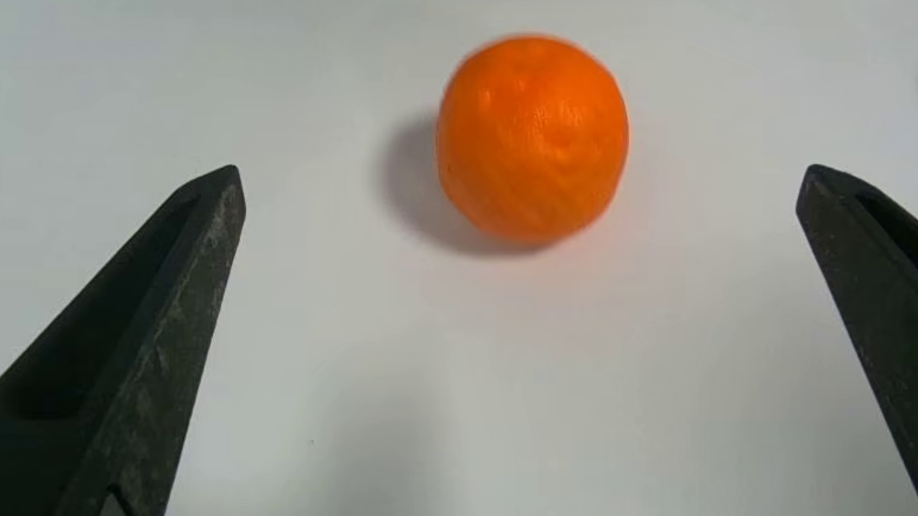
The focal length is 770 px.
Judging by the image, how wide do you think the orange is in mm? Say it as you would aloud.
Sixty-eight millimetres
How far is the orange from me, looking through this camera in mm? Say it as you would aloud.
Two hundred sixty-one millimetres
